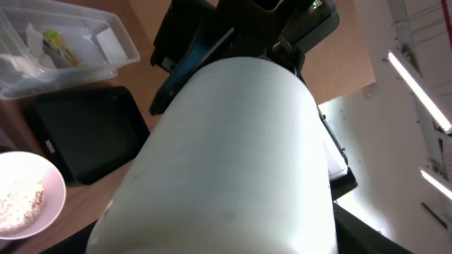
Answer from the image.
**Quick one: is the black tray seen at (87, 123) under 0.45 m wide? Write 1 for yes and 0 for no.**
1

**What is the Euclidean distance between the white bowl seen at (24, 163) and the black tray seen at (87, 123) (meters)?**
0.186 m

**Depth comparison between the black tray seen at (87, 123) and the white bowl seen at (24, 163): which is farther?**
the black tray

